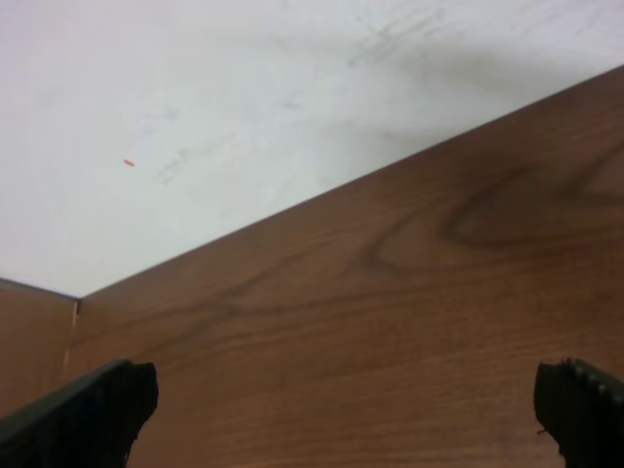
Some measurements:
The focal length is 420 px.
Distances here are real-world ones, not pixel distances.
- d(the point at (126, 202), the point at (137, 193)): 2cm
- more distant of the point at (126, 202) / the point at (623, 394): the point at (126, 202)
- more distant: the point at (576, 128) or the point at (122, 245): the point at (122, 245)
